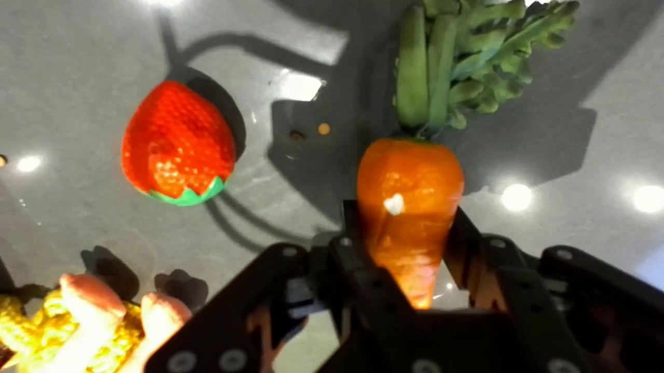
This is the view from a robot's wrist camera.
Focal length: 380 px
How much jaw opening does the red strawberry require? Around 4.3 centimeters.
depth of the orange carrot Around 13.5 centimeters.
